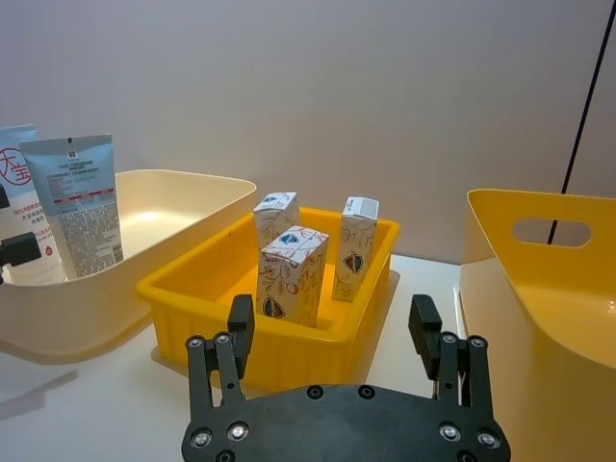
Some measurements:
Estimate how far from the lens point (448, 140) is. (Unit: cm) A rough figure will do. Approx. 46 centimeters.
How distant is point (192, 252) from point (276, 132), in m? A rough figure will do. Approx. 0.25 meters.
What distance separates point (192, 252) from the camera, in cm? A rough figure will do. Approx. 36 centimeters.
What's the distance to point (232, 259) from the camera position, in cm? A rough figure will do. Approx. 43 centimeters.
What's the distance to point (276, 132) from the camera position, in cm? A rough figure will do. Approx. 54 centimeters.
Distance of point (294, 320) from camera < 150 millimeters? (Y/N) N.
